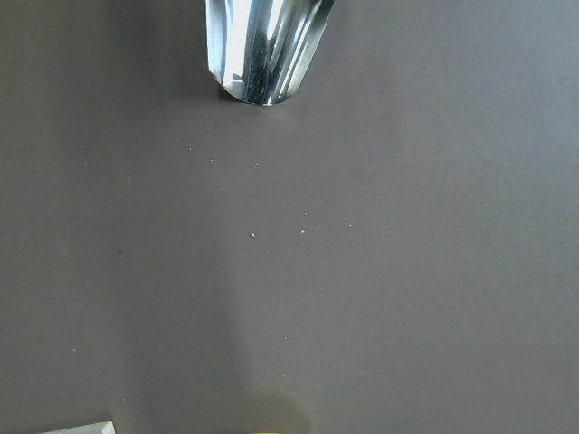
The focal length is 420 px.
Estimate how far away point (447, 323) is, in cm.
33.6
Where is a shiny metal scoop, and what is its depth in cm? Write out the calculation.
Pixel: (262, 41)
Edge pixels: (208, 52), (314, 52)
Apparent size = 314 - 208 = 106 px
Real size: about 7.7 cm
Distance = focal length * real size / apparent size = 420 * 7.7 / 106 = 30.5 cm
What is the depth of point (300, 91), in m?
0.325
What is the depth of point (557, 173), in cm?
32.9
